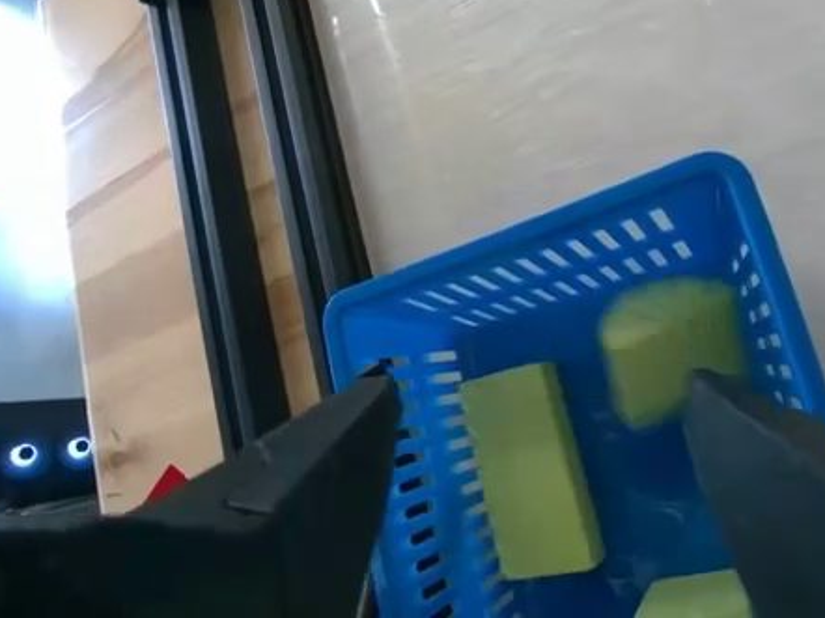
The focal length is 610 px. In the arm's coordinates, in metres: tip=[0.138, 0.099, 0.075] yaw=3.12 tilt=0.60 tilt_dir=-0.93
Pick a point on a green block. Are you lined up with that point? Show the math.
Green block: pixel (671, 342)
Going straight down, the gripper lands at: (608, 381)
Error right in the image ≈ 0.017 m
Error up in the image ≈ 0.009 m
Image right, in the arm's axes = (cos(yaw), sin(yaw)) = (cos(3.12), sin(3.12)) = (-1.000, 0.022)
Image up, in the arm's axes = (-sin(yaw), cos(yaw)) = (-0.022, -1.000)
Move = error right × image right + error up × image up = 0.017 × (-1.000, 0.022) + 0.009 × (-0.022, -1.000) = (-0.017, -0.009) m
Target = tip + move = (0.138, 0.099) + (-0.017, -0.009) = (0.121, 0.090) m
Distance to move = √((-0.017)² + (-0.009)²) = 0.019 m
Lined up (within 0.02 m)? 0.019 < 0.02, so yes
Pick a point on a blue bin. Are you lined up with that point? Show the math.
Blue bin: pixel (445, 310)
Going straight down, the gripper lands at: (608, 381)
Error right in the image ≈ -0.046 m
Error up in the image ≈ 0.020 m
Image right, in the arm's axes = (cos(yaw), sin(yaw)) = (cos(3.12), sin(3.12)) = (-1.000, 0.022)
Image up, in the arm's axes = (-sin(yaw), cos(yaw)) = (-0.022, -1.000)
Move = error right × image right + error up × image up = -0.046 × (-1.000, 0.022) + 0.020 × (-0.022, -1.000) = (0.046, -0.021) m
Target = tip + move = (0.138, 0.099) + (0.046, -0.021) = (0.184, 0.078) m
Distance to move = √(0.046² + (-0.021)²) = 0.051 m
Lined up (within 0.02 m)? 0.051 ≥ 0.02, so no
